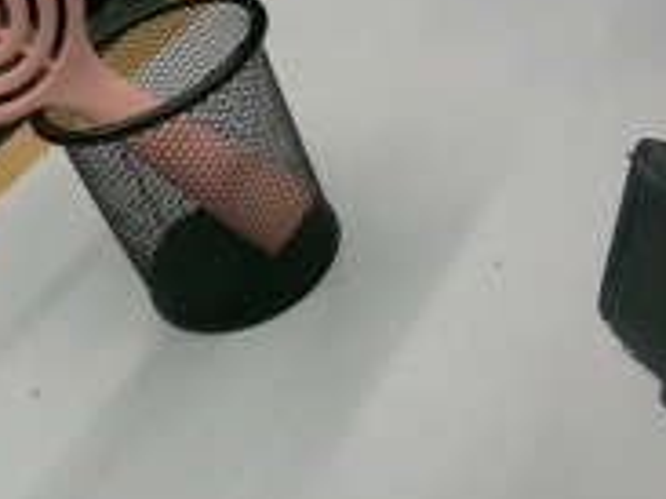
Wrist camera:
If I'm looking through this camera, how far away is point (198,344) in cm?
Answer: 30.2
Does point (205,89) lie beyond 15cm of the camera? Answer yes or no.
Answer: yes
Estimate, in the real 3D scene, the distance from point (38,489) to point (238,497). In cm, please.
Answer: 7.8
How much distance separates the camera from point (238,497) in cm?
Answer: 24.8
